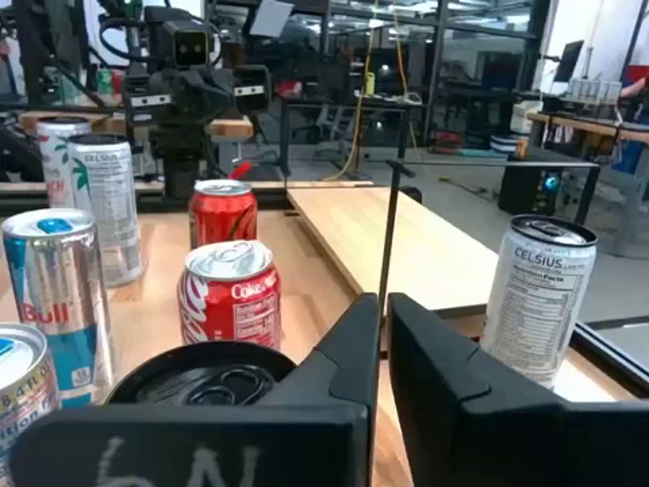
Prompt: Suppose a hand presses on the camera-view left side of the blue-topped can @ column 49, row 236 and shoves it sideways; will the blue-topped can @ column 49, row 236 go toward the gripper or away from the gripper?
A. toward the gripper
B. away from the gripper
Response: A.

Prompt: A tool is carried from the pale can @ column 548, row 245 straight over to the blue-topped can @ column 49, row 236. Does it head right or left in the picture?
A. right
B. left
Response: B.

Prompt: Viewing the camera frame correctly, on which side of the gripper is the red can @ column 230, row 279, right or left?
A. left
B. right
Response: A.

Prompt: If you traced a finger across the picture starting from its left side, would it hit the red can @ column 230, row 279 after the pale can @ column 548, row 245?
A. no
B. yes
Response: A.

